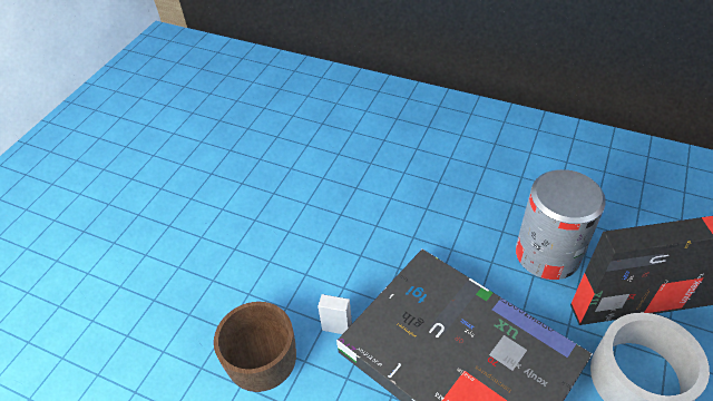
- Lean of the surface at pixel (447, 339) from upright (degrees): 90°
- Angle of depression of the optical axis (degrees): 49°
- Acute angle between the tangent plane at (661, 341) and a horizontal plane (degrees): 90°
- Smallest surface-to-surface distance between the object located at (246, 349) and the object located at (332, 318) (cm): 3 centimeters
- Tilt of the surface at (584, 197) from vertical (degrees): 90°
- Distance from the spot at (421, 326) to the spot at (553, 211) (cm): 18 centimeters
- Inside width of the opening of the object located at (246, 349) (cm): 7 centimeters
